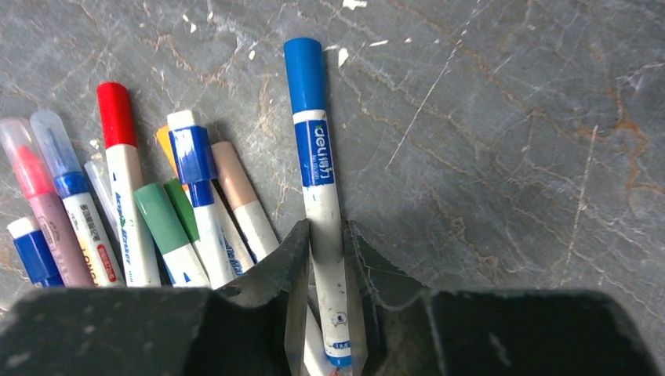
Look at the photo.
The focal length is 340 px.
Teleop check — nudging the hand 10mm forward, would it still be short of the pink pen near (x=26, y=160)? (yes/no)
Yes
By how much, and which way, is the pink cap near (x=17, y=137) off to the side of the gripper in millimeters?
Left by 146mm
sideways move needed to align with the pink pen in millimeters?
Left by 142mm
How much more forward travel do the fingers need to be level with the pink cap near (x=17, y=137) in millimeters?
37mm
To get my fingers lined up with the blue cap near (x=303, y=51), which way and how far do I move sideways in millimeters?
Left by 9mm
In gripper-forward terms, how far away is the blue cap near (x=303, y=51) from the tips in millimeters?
50mm
